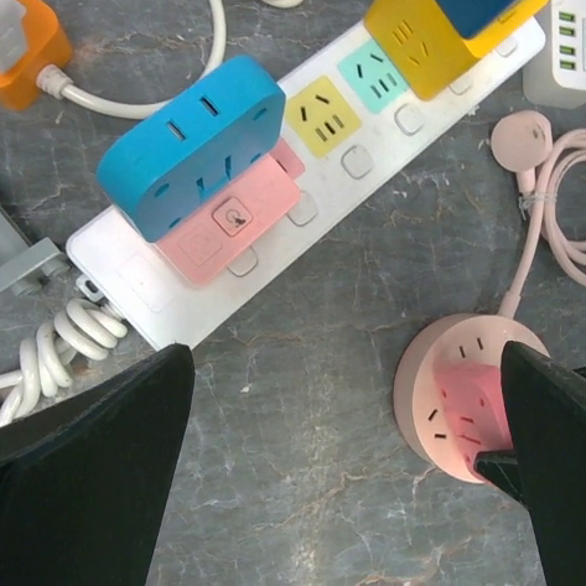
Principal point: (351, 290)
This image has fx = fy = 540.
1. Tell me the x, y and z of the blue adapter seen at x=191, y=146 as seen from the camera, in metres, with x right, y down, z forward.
-0.047, -0.042, 0.158
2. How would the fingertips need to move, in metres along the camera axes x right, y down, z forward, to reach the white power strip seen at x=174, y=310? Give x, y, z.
-0.086, -0.009, 0.116
